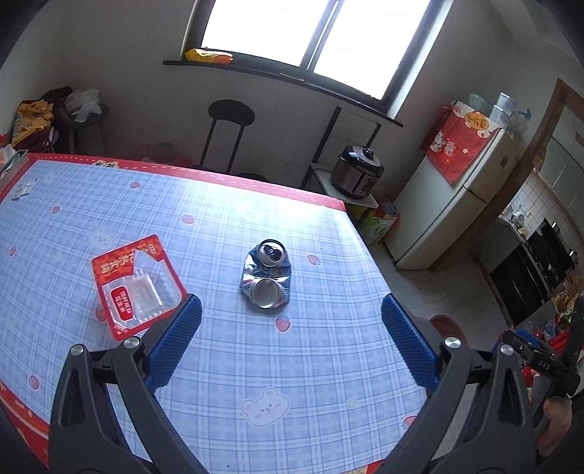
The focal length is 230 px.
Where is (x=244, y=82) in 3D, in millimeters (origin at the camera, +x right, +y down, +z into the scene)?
(-257, -812, 993)

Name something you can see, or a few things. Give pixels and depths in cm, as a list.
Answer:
- crushed can [265, 279]: 36.2 cm
- red wrapper [137, 286]: 25.3 cm
- checked tablecloth [226, 365]: 26.7 cm

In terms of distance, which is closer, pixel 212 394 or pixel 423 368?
pixel 423 368

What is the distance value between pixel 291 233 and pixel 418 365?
429mm

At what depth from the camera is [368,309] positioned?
1.322 ft

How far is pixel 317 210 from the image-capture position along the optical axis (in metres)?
0.581

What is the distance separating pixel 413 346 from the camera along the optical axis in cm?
7.6

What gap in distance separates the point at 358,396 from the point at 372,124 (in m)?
1.529

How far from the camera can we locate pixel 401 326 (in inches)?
3.48

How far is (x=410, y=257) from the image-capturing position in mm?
1582

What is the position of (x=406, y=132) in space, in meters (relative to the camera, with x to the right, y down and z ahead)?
(0.864, -0.764, 1.420)

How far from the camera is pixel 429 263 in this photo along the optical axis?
1758 mm

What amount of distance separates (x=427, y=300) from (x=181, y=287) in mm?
1887

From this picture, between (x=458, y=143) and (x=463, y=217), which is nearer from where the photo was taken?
(x=458, y=143)

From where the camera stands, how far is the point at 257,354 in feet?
0.965

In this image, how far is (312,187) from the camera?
149.9 cm

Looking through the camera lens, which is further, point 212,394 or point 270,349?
point 270,349

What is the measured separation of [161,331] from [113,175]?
0.561 meters
